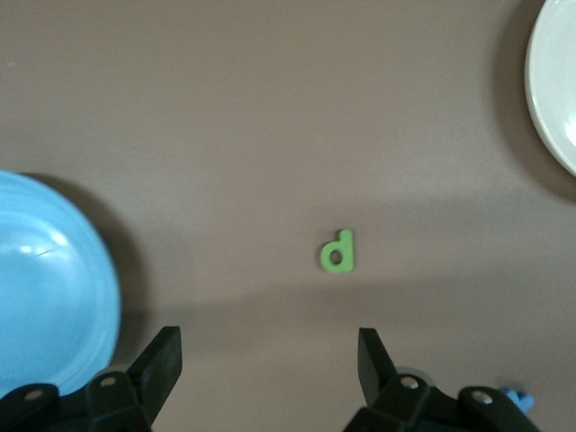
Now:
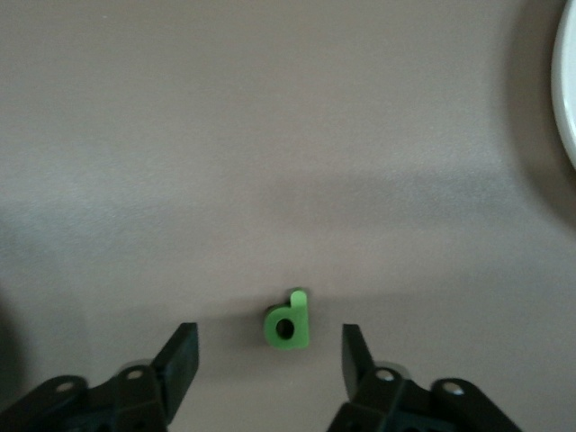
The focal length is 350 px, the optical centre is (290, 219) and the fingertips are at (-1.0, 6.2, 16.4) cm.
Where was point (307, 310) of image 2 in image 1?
[352, 244]
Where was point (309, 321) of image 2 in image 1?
[353, 252]
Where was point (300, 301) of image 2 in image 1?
[346, 237]
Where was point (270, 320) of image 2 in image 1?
[324, 251]
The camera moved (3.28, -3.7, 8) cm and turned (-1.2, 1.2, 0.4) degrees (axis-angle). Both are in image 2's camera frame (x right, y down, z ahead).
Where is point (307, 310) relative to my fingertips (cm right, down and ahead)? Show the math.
Same point in image 1: (352, 244)
Lens distortion: small
Corrected for the turn = (352, 244) rotated by (1.2, -1.2, -0.4) degrees = (345, 236)
Disparity in y = 236 - 310 = -74 px
Pixels from centre = 236 - 219 = 17 px
Depth = (focal length * move down - pixels from centre * move ahead) / disparity = (350 * (-3.7) - 17 * 8) / (-74) = (-1295 - 136) / (-74) = -1431 / (-74) = 19.3 cm
Right of the camera = (x - centre x) * depth / focal length = (307 - 290) * 19.3 / 350 = 0.9 cm
Down from the camera = (y - centre y) * depth / focal length = (310 - 219) * 19.3 / 350 = 5.0 cm
Offset = (right, down, depth) - fingertips = (0.9, 5.0, 19.3) - (-1.0, 6.2, 16.4) = (1.9, -1.2, 2.9) cm
Is that point where the fingertips would close? no
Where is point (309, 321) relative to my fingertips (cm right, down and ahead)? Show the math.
Same point in image 1: (353, 252)
Lens distortion: small
Corrected for the turn = (353, 252) rotated by (1.2, -1.2, -0.4) degrees = (346, 244)
Disparity in y = 244 - 321 = -77 px
Pixels from centre = 244 - 219 = 25 px
Depth = (focal length * move down - pixels from centre * move ahead) / disparity = (350 * (-3.7) - 25 * 8) / (-77) = (-1295 - 200) / (-77) = -1495 / (-77) = 19.4 cm
Right of the camera = (x - centre x) * depth / focal length = (309 - 290) * 19.4 / 350 = 1.1 cm
Down from the camera = (y - centre y) * depth / focal length = (321 - 219) * 19.4 / 350 = 5.7 cm
Offset = (right, down, depth) - fingertips = (1.1, 5.7, 19.4) - (-1.0, 6.2, 16.4) = (2.1, -0.5, 3.0) cm
Is that point where the fingertips would close? no
